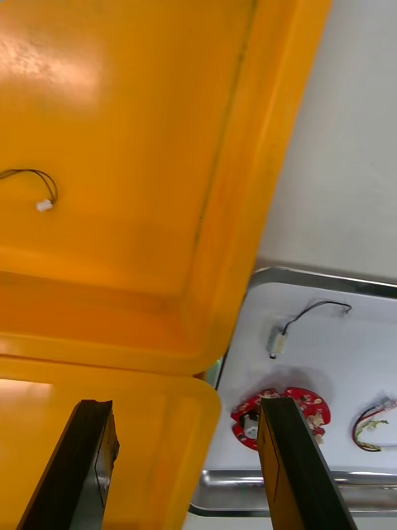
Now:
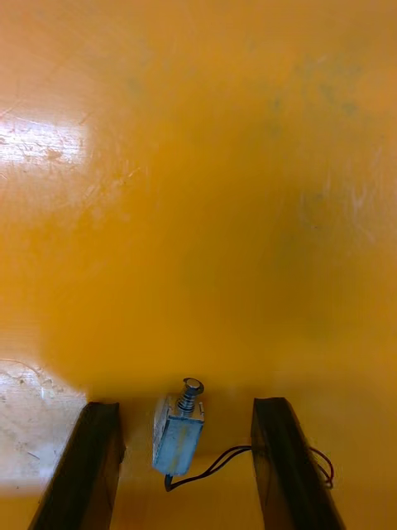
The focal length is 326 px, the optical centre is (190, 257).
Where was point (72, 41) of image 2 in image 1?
out of view
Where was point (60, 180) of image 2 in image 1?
out of view
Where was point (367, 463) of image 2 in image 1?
[83, 195]
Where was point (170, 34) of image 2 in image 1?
out of view
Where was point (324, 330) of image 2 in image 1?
[49, 107]
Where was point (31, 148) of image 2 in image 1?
out of view
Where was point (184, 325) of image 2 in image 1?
out of view
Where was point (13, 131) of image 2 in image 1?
out of view
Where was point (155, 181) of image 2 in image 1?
out of view
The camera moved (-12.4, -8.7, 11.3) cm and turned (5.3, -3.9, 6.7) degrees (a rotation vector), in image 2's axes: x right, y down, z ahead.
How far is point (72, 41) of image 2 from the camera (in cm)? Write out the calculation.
In image 1: out of view, so can't triangulate
Depth ≈ 7.5 cm
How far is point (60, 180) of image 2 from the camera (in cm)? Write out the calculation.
In image 1: out of view, so can't triangulate
Depth ≈ 8.2 cm
